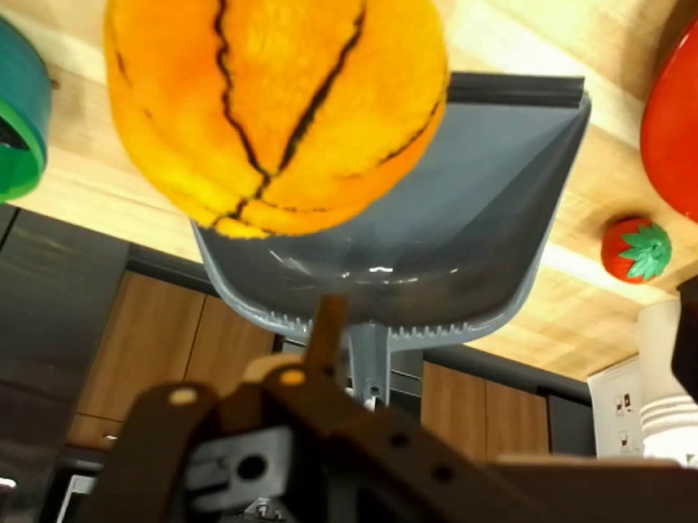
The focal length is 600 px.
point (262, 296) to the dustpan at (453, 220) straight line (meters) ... 0.143
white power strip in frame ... False
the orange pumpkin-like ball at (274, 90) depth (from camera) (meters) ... 0.202
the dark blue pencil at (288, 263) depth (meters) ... Can't see any dark blue pencil
